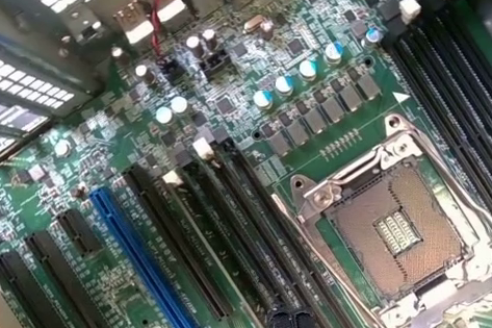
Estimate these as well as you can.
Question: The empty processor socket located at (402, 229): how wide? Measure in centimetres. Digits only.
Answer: 4.8

